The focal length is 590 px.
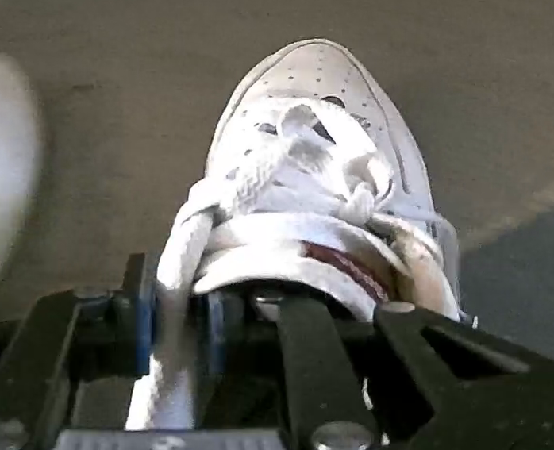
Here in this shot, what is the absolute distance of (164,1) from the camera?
352mm

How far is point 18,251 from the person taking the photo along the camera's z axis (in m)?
0.260

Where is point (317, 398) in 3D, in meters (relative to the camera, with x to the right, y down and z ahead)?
(0.005, 0.021, 0.071)

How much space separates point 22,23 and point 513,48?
316 millimetres

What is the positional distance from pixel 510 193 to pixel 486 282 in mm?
52

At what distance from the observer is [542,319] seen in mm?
248

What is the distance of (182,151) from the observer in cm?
29.0

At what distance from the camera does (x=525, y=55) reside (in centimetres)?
33.0

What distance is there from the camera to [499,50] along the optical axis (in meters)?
0.332

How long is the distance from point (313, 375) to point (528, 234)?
22.8 centimetres

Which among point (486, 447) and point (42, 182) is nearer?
point (486, 447)

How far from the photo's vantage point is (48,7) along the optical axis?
35.3 centimetres

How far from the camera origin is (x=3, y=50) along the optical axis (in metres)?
0.330

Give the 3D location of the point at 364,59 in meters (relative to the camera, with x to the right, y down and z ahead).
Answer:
(0.052, -0.092, 0.325)

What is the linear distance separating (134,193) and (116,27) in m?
0.127

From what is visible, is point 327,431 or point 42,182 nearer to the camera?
point 327,431

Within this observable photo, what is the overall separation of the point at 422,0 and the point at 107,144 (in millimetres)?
218

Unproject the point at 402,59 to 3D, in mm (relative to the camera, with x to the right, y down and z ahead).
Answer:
(74, -92, 327)

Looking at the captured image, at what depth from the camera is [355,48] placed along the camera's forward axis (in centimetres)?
33.1
